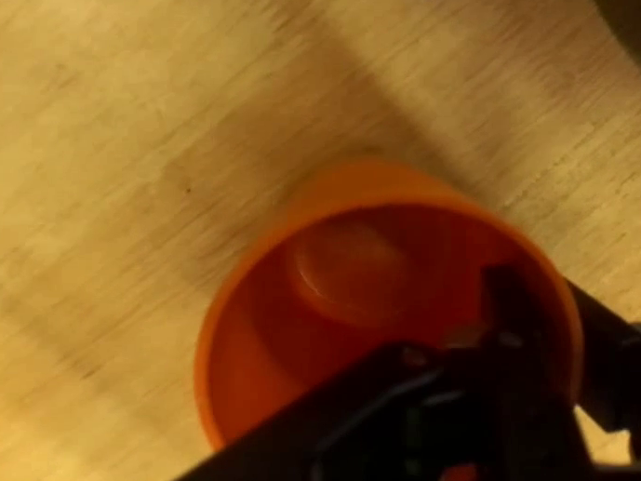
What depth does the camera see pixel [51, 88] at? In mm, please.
~196 mm.
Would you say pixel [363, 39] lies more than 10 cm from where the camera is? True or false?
True.
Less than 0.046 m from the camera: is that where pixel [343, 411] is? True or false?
False.
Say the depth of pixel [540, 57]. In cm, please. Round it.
~20 cm.
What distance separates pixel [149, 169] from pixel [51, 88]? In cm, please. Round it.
~3 cm.
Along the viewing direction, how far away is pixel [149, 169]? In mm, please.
~204 mm.
